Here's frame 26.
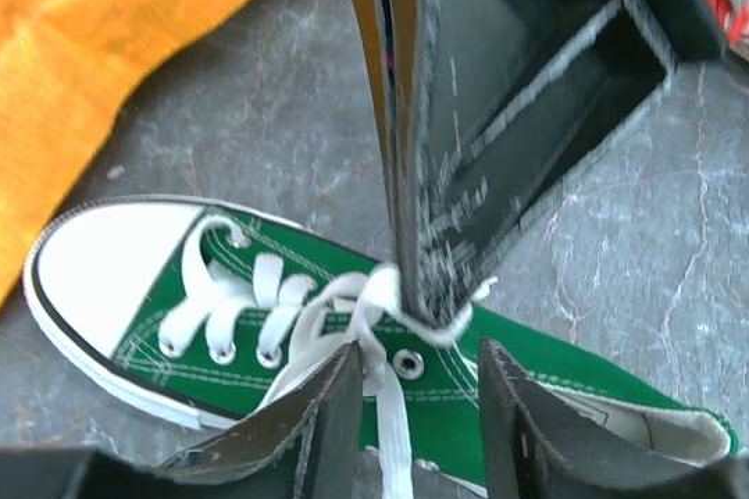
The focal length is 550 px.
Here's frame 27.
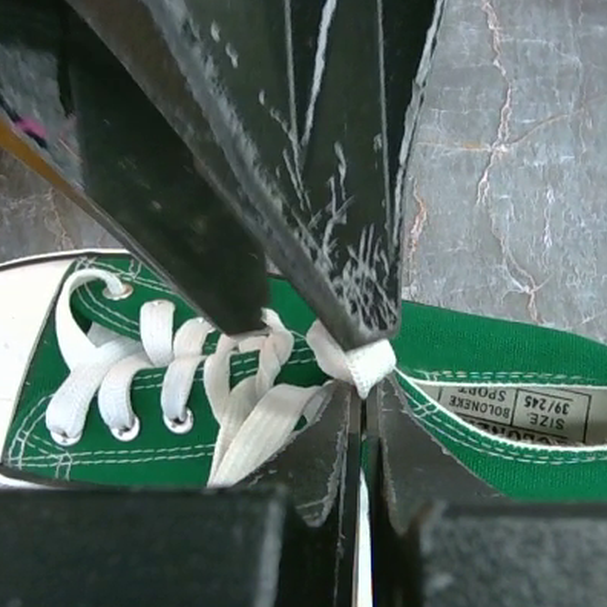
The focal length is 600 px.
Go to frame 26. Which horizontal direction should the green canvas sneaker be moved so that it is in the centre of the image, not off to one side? right
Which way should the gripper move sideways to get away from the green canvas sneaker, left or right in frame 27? right
